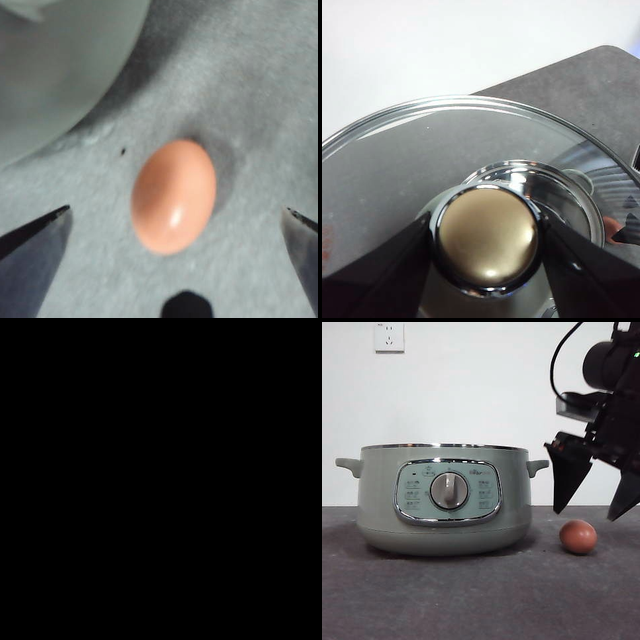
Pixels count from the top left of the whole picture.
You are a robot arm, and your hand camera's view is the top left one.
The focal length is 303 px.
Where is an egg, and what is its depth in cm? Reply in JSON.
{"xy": [175, 196], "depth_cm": 14.6}
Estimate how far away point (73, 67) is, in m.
0.168
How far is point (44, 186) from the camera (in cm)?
19.1
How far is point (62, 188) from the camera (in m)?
0.190
